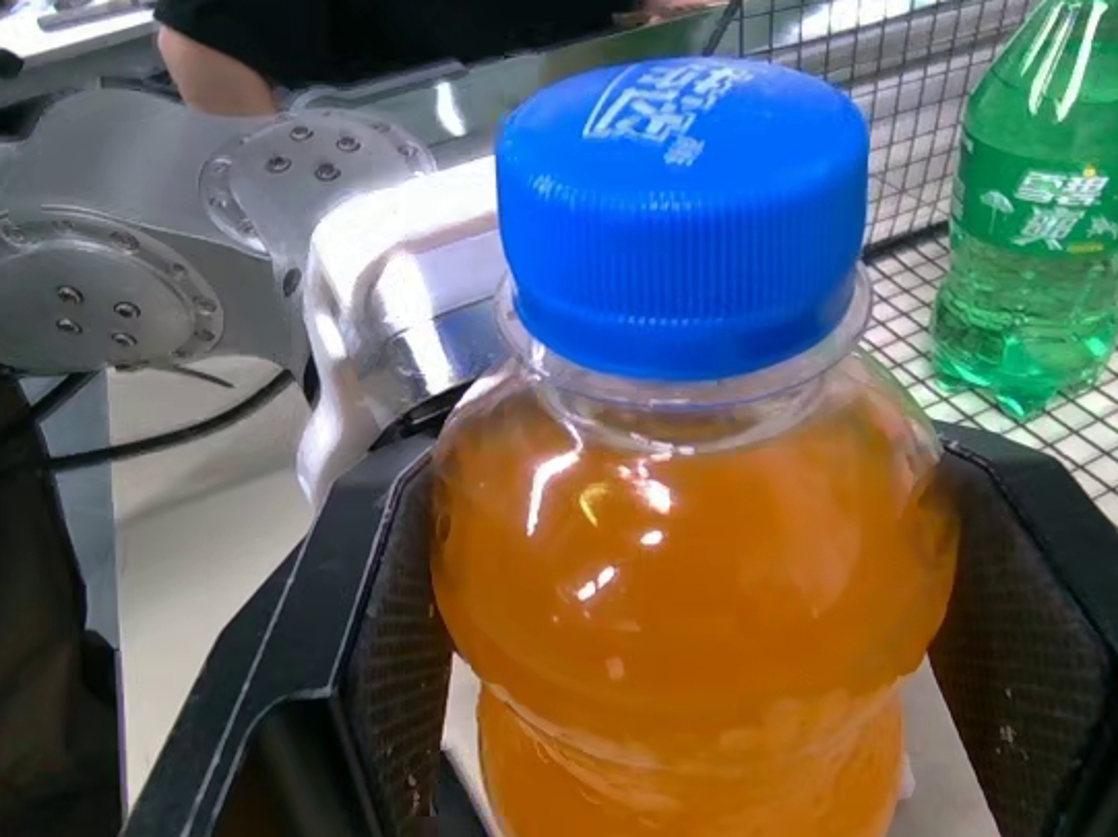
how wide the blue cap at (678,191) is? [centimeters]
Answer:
About 2.9 cm, judging by the image.
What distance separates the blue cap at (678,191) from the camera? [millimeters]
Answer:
That's 56 mm.
